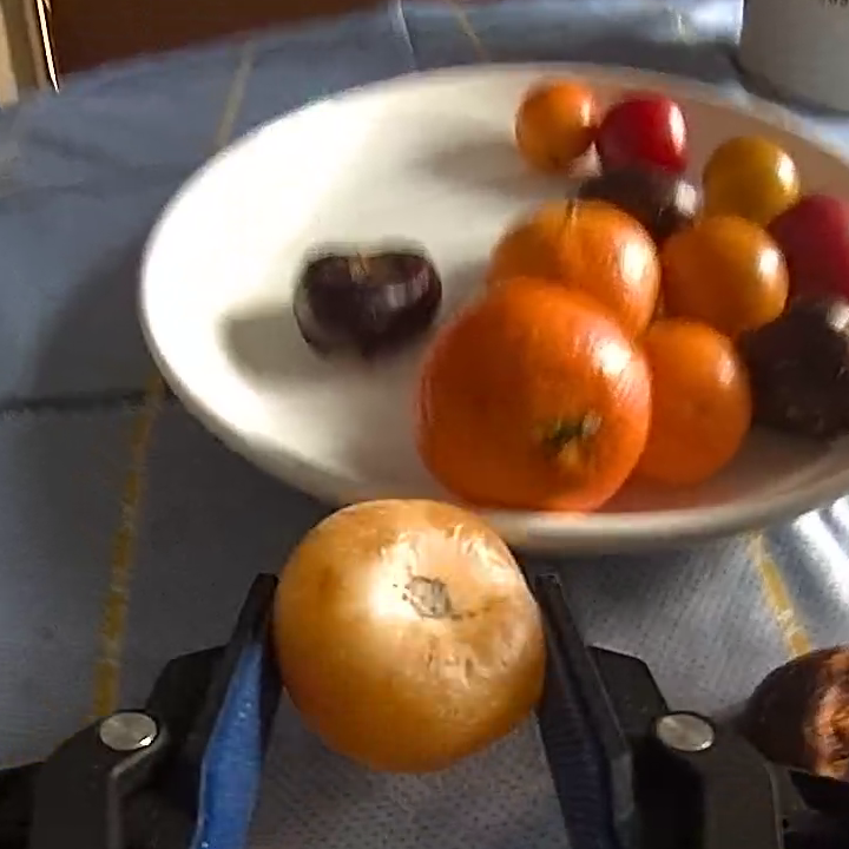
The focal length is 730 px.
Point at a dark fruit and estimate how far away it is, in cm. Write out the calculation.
Location: (357, 302)
Edge pixels: (292, 305), (440, 302)
Size in the image = √((440 − 292)² + (305 − 302)²) = 148 px
Actual size ≈ 4.2 cm
Distance = focal length × actual size / size in the image = 730 × 4.2 / 148 = 20.7 cm
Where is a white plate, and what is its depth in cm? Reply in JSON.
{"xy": [410, 159], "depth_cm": 29.1}
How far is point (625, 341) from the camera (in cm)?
13.1
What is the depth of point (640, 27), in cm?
45.1
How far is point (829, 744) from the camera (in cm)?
10.6
